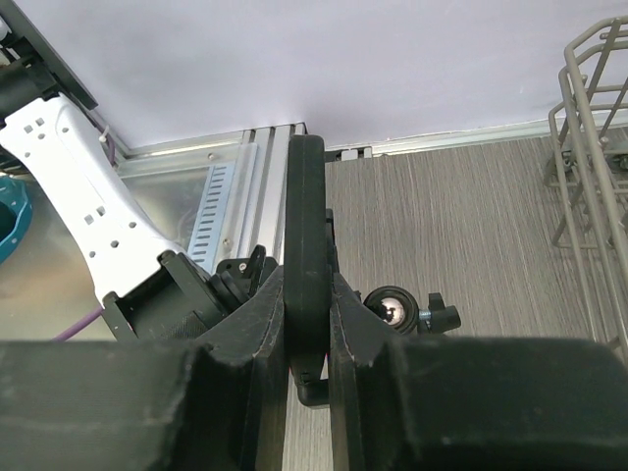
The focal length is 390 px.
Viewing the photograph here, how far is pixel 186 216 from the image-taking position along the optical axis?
0.494m

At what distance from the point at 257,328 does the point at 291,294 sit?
0.019m

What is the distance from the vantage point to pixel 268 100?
1.665 feet

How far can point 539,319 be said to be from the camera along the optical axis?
32.6 cm

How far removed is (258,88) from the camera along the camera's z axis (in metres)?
0.492

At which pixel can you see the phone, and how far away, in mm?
[306,216], 116 mm

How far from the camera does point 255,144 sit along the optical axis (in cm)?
53.1

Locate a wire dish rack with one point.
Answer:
(589, 147)

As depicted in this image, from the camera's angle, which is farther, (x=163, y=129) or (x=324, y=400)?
(x=163, y=129)

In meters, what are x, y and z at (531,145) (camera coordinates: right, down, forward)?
(0.240, -0.099, 0.423)

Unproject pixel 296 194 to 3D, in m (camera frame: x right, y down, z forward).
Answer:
(-0.006, -0.013, 0.119)

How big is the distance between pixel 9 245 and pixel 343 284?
582 millimetres

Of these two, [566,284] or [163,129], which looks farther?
[163,129]

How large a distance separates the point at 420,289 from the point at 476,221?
0.095 metres

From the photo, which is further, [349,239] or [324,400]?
[349,239]

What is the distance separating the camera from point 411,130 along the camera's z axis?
1.694 feet

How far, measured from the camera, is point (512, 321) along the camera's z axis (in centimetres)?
33.0

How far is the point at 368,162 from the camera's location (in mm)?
469

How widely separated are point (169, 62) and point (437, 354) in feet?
1.734
